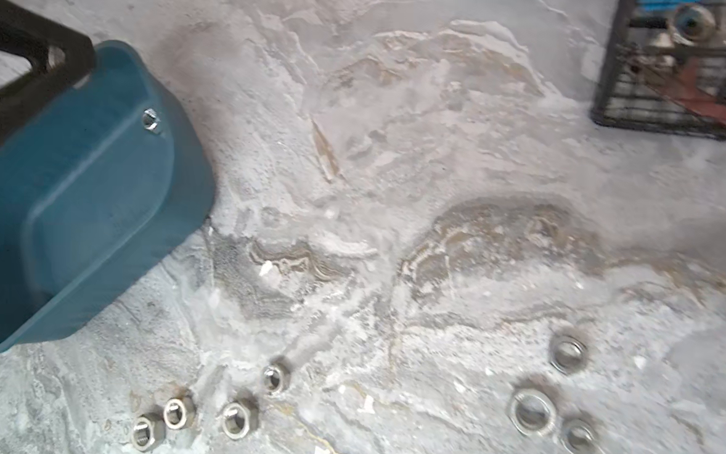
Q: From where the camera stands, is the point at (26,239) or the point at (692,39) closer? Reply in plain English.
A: The nearer to the camera, of the point at (26,239) and the point at (692,39), is the point at (692,39).
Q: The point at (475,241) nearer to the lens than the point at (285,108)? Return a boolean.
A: True
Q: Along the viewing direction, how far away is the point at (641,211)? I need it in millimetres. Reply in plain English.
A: From the viewpoint of this photo, the point at (641,211) is 248 mm away.
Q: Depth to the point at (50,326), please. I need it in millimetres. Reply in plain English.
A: The photo places the point at (50,326) at a depth of 310 mm.
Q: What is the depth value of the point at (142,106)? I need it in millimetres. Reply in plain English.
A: The photo places the point at (142,106) at a depth of 383 mm.
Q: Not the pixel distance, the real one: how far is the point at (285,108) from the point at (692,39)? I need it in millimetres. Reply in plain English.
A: The Euclidean distance from the point at (285,108) to the point at (692,39) measures 260 mm.
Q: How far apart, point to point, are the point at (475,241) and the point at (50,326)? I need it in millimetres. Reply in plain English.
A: Between the point at (475,241) and the point at (50,326), the distance is 331 mm.
